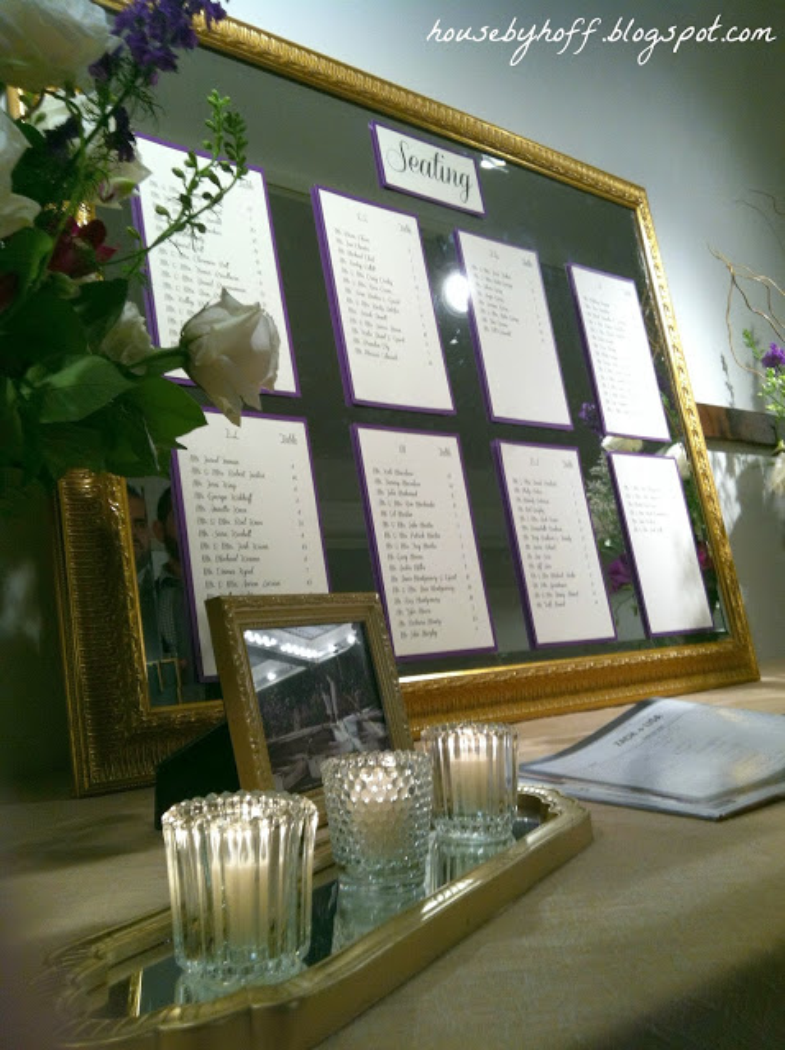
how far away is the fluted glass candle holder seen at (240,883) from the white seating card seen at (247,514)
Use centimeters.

45.7 centimeters

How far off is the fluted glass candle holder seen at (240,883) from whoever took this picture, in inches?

21.1 inches

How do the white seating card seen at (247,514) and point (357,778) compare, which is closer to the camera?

point (357,778)

